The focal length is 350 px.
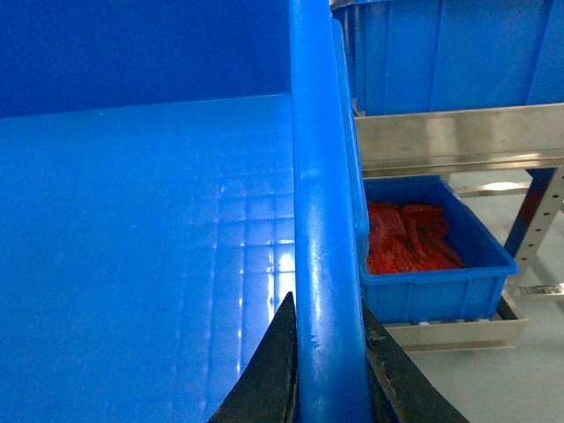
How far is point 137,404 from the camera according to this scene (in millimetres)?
214

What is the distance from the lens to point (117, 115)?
0.314 m

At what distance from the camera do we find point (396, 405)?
6.6 centimetres

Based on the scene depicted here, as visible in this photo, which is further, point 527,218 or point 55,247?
point 527,218

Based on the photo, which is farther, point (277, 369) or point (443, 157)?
point (443, 157)

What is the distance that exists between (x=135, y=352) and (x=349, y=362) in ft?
0.673

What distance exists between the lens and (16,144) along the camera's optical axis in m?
0.313

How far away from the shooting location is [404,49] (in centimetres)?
47.7

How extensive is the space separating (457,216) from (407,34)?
758mm

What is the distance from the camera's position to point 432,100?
1.684 feet

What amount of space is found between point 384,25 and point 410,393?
487mm

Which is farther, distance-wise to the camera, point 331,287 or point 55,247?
point 55,247

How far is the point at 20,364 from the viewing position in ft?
0.771

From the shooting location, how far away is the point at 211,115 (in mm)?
308

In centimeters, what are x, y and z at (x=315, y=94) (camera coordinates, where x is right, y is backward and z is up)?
(0.8, -10.7, 3.8)

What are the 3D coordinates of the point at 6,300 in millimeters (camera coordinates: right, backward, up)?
(-204, -254, -59)

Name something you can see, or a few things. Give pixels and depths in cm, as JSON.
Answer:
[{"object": "blue crate", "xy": [441, 52], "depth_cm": 49.6}, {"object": "steel rail", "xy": [458, 136], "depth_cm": 53.1}]

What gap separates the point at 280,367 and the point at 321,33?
0.364 feet
